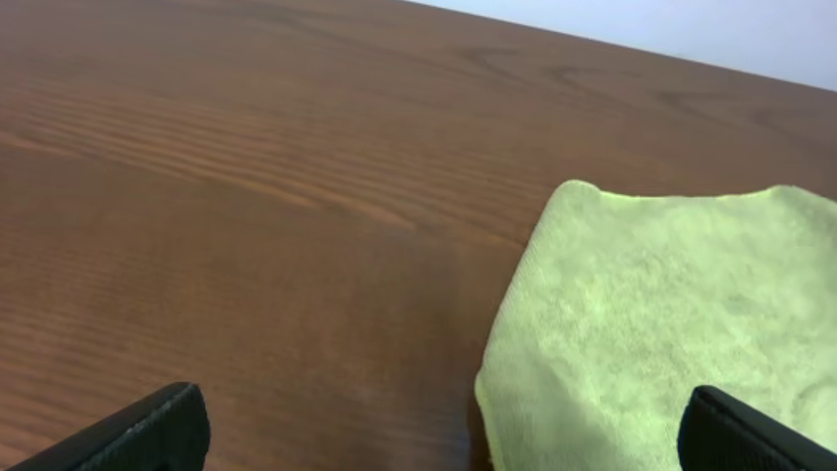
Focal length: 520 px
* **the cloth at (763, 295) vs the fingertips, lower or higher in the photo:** higher
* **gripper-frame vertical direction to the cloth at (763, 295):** down
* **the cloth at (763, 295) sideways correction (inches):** right by 8
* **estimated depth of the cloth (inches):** 13
